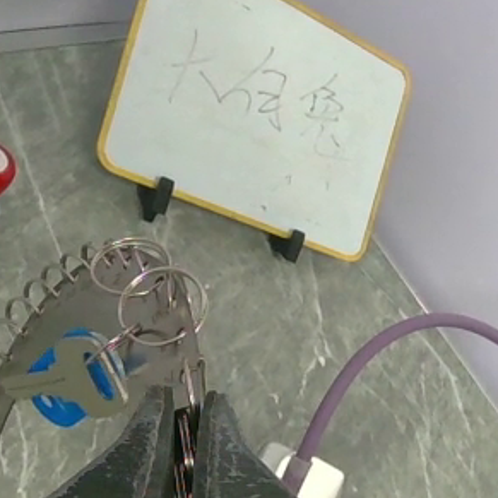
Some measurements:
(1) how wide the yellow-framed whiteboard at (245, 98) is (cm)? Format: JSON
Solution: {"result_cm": 21.2}
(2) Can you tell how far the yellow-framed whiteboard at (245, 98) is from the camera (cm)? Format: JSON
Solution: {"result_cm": 61.2}
